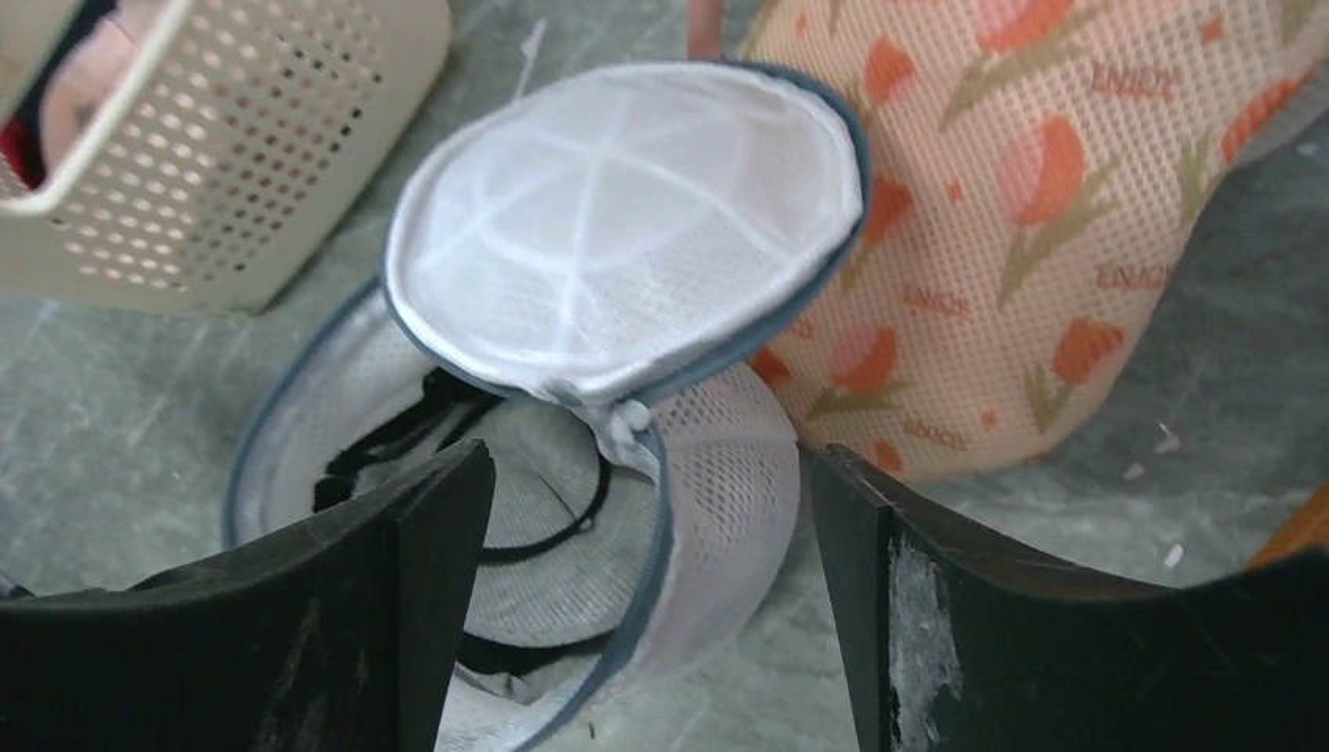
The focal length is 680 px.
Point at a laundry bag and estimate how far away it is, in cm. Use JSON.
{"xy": [629, 220], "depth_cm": 19.0}
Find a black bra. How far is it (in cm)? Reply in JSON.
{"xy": [417, 423], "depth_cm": 26.3}
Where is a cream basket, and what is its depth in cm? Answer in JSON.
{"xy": [196, 196], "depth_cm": 30.8}
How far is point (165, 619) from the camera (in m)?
0.055
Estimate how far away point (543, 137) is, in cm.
21.3
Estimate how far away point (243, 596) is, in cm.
6.6
